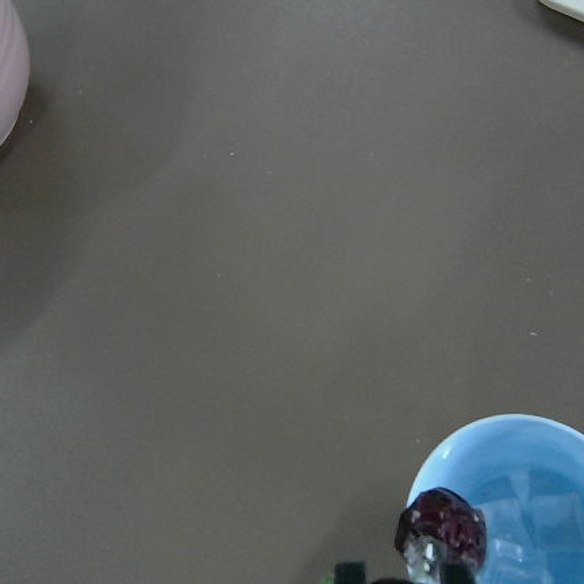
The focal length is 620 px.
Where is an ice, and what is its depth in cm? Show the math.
Pixel: (556, 515)
Edges: (555, 495), (562, 550)
Size in pixels = √((562 - 555)² + (550 - 495)²) = 55 px
Real size ≈ 2.1 cm
Depth = focal length × real size / size in pixels = 620 × 2.1 / 55 = 23.7 cm
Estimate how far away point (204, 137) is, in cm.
41.4
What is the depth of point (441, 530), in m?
0.186
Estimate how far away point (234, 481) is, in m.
0.319
